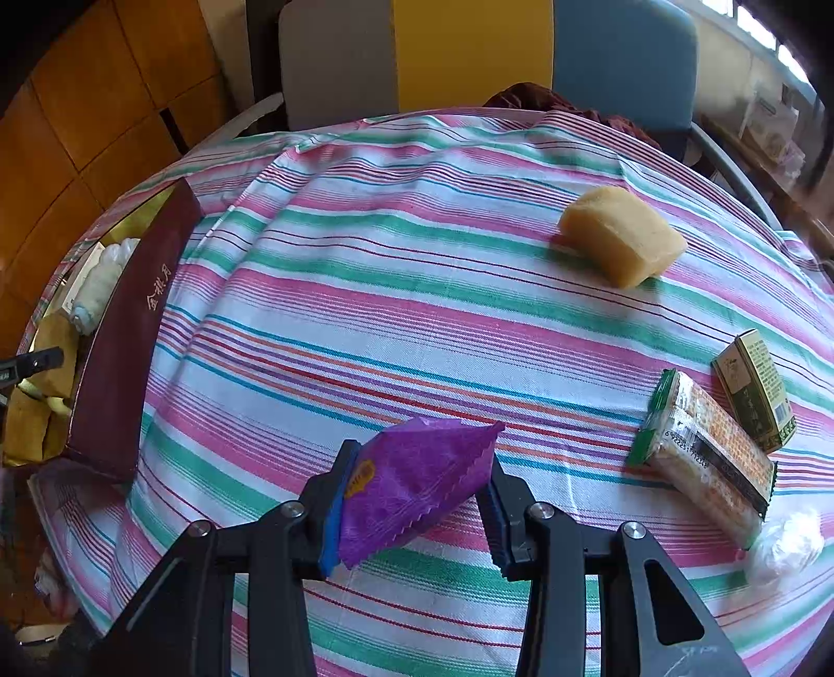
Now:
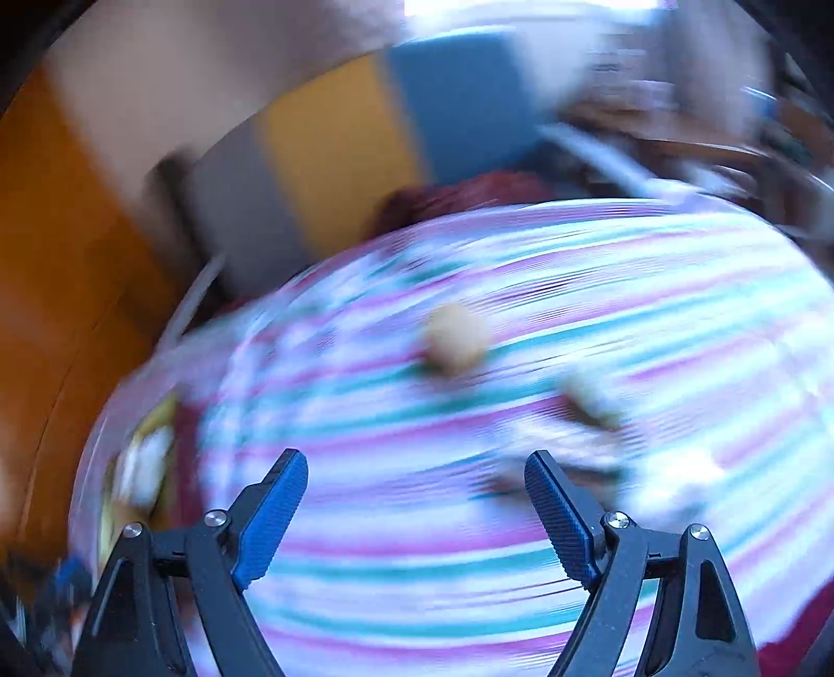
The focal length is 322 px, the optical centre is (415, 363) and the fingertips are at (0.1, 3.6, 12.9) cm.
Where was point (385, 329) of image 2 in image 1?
[512, 191]
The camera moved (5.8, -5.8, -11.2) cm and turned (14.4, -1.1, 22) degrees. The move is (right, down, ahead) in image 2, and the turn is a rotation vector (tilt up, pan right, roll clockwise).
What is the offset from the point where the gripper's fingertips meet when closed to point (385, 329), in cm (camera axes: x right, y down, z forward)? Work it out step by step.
Same point in image 1: (512, 191)
Lens distortion: too large to triangulate
Depth by eye: about 35.6 cm
Right of the camera = (x - centre x) * depth / focal length = (385 - 415) * 35.6 / 322 = -3.3 cm
Down from the camera = (y - centre y) * depth / focal length = (329 - 363) * 35.6 / 322 = -3.8 cm
Offset = (right, down, depth) - fingertips = (-3.3, -3.8, 35.6) - (0.1, 3.6, 12.9) = (-3.4, -7.4, 22.7) cm
Would closing now pinch that exact spot? no
